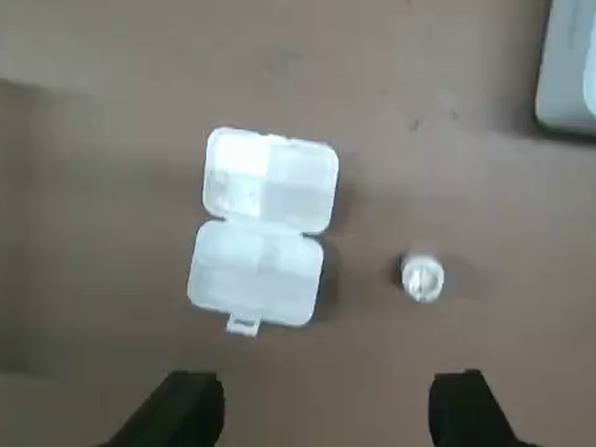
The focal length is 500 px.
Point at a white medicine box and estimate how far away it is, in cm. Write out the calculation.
Position in the image: (268, 182)
Opposite edges: (247, 335), (275, 135)
Span in pixels = √((275 − 247)² + (335 − 135)²) = 202 px
Physical span ≈ 16.6 cm
Depth = focal length × physical span ÷ span in pixels = 500 × 16.6 ÷ 202 = 41.1 cm
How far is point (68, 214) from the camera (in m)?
0.441
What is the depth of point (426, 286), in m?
0.390
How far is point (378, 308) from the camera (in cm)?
44.1
